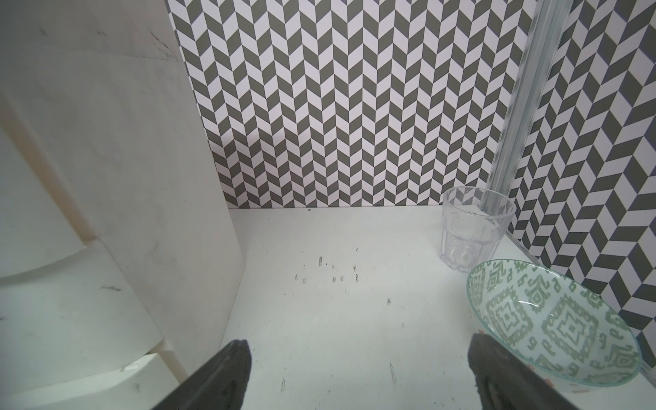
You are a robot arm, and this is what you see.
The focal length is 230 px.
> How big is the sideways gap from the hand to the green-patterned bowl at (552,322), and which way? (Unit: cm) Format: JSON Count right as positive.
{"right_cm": 20.2}
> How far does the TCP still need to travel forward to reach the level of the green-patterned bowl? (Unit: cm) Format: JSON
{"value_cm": 9.4}
